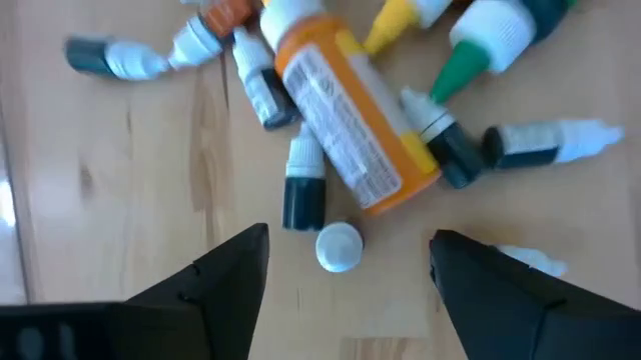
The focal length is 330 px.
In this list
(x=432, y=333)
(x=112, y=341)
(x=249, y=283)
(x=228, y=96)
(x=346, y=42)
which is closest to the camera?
(x=112, y=341)

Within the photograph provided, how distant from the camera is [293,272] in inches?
6.56

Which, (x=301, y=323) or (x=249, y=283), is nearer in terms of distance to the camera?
(x=249, y=283)

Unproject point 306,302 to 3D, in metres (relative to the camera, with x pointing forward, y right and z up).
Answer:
(0.166, -0.008, -0.061)

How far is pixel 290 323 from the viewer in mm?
167

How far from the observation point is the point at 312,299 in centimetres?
16.5

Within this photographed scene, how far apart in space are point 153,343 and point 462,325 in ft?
0.253

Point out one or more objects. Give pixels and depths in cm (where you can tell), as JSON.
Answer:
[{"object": "upright white-capped dropper", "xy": [341, 248]}, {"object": "fat orange bottle", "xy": [350, 119], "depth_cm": 11.6}]

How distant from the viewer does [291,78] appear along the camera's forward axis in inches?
4.85

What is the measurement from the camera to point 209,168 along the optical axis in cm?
18.1

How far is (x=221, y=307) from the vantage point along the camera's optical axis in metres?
0.066

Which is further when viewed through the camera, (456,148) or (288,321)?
(288,321)

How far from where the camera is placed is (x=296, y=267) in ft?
0.546

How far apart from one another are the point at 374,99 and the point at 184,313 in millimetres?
92

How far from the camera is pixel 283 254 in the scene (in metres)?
0.168

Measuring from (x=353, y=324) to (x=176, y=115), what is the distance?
0.489 feet

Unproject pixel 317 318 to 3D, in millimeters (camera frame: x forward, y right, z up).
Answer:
(165, -3, -69)

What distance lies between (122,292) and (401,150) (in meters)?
0.180
